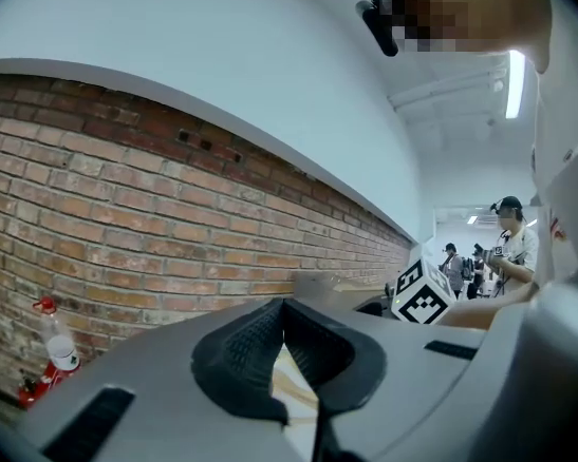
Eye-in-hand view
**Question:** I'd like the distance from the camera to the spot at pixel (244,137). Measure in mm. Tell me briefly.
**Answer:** Somewhere near 475 millimetres.

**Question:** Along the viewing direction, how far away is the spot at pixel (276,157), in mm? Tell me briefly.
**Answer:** About 619 millimetres.

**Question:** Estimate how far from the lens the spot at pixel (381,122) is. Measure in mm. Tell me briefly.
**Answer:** The depth is 1060 millimetres.

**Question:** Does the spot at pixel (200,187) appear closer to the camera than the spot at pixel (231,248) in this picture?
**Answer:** yes

